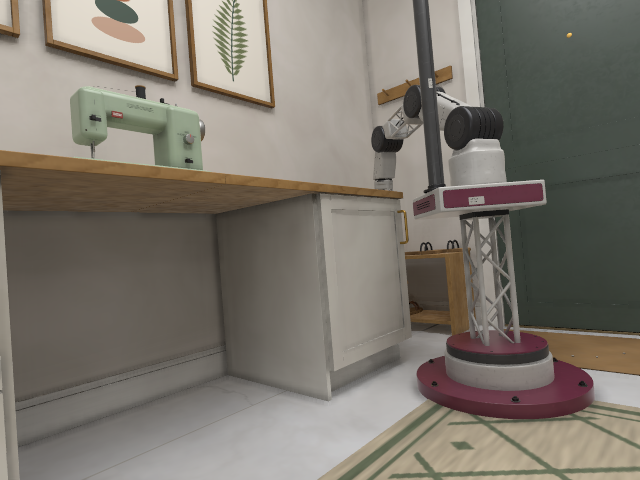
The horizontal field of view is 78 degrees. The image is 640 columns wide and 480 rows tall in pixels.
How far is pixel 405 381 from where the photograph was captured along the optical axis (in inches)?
59.55

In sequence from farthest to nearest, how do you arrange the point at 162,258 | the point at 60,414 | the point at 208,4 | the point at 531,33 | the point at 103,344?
the point at 531,33 > the point at 208,4 > the point at 162,258 > the point at 103,344 > the point at 60,414

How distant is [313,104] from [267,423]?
70.81 inches

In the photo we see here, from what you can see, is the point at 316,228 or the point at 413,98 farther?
the point at 413,98

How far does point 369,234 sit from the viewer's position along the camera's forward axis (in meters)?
1.610

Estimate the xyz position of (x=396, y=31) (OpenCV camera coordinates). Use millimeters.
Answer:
(519, -1414, 2679)

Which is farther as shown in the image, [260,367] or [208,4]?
[208,4]

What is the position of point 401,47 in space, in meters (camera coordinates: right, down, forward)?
(0.548, -1.295, 2.658)

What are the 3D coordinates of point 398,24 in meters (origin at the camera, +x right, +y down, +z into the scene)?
(0.530, -1.455, 2.666)

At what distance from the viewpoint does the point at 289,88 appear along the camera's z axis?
87.82 inches

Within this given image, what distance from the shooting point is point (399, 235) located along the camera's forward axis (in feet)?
5.806

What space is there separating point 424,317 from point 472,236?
0.570 m

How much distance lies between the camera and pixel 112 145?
149.6cm

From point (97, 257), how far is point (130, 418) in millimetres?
577

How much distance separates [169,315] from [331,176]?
1289mm

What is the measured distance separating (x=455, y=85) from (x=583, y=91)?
27.04 inches

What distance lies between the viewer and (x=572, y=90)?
6.638 ft

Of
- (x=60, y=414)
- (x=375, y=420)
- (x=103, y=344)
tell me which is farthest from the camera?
(x=103, y=344)

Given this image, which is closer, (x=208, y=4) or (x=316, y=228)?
(x=316, y=228)

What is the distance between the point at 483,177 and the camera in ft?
4.393

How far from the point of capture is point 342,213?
58.62 inches

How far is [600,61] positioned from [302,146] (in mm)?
1554

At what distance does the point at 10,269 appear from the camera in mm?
1240
